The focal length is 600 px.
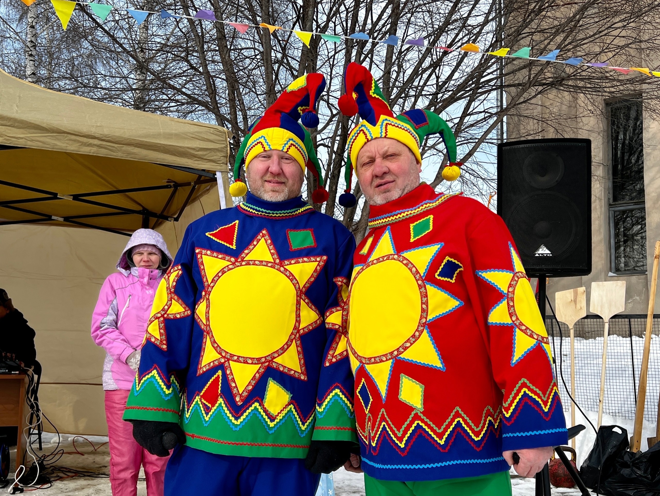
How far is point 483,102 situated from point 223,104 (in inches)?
108

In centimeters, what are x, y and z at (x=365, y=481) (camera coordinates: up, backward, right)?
(-73, -188, 11)

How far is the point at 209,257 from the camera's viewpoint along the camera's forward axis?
2.05m

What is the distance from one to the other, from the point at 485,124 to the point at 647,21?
71.8 inches

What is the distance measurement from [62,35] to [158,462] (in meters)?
5.42

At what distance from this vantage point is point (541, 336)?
66.3 inches

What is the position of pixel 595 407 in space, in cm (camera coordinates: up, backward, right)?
(-162, -611, 270)

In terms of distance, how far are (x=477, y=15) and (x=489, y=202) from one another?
1.78 metres

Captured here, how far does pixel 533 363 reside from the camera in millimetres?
1643

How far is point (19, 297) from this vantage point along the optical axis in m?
5.90

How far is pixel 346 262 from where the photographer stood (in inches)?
83.3

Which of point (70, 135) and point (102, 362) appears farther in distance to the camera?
point (102, 362)

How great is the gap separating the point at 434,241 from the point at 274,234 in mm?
563

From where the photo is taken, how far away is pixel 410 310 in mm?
1781

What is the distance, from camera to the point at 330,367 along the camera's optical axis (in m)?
1.95

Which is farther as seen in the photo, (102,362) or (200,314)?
(102,362)

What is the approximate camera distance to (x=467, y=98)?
612 cm

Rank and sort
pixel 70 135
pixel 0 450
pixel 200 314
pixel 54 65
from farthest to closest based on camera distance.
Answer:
pixel 54 65 > pixel 0 450 > pixel 70 135 > pixel 200 314

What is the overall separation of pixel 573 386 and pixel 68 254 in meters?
4.79

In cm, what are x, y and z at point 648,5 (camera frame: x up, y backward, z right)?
(219, -543, 287)

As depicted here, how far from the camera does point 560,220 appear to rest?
3.32 metres

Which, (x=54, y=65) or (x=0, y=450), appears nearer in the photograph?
(x=0, y=450)

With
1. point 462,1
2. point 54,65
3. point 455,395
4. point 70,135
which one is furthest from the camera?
point 54,65
